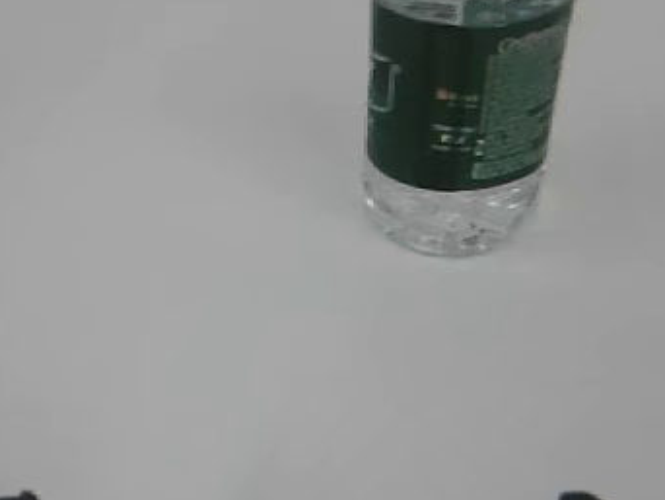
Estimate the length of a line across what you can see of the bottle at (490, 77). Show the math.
Real span ≈ 5.5 cm
Opposite edges: (370, 73), (558, 80)
Apparent span = sqrt((558 - 370)^2 + (80 - 73)^2) = 188 px
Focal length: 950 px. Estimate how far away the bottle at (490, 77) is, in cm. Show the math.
Depth = focal length * real span / apparent span = 950 * 5.5 / 188 = 27.8 cm
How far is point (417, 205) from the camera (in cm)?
30.2
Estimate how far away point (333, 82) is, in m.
0.402
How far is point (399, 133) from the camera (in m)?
0.289
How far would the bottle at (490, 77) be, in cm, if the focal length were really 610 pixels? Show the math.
Depth = focal length * real span / apparent span = 610 * 5.5 / 188 = 17.8 cm
